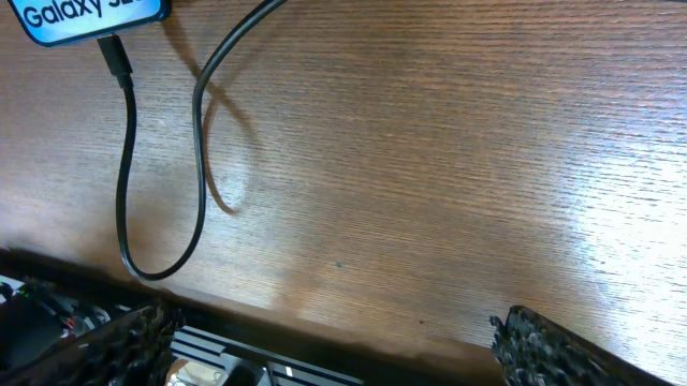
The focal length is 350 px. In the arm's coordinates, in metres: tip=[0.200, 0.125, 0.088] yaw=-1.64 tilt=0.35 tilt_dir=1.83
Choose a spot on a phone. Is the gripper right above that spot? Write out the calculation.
Phone: at (60, 21)
Spot straight below the gripper: (406, 166)
Offset right in the image ≈ -0.171 m
Offset up in the image ≈ 0.064 m
Image right, in the arm's axes = (cos(yaw), sin(yaw)) = (cos(-1.64), sin(-1.64)) = (-0.069, -0.998)
Image up, in the arm's axes = (-sin(yaw), cos(yaw)) = (0.998, -0.069)
Move = offset right * image right + offset up * image up = -0.171 * (-0.069, -0.998) + 0.064 * (0.998, -0.069) = (0.076, 0.166) m
Goal = tip + move = (0.200, 0.125) + (0.076, 0.166) = (0.276, 0.291) m
Length of the move = sqrt(0.076^2 + 0.166^2) = 0.183 m
Lined up (within 0.02 m)? 0.183 >= 0.02, so no
